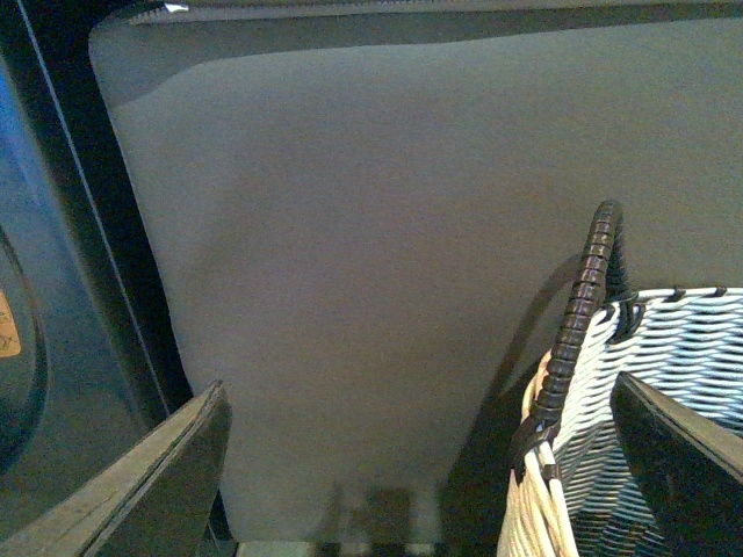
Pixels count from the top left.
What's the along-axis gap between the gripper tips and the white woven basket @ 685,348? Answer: ~0.184 meters
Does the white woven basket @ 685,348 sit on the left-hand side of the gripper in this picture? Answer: no
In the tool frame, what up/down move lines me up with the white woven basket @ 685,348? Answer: down 0.133 meters
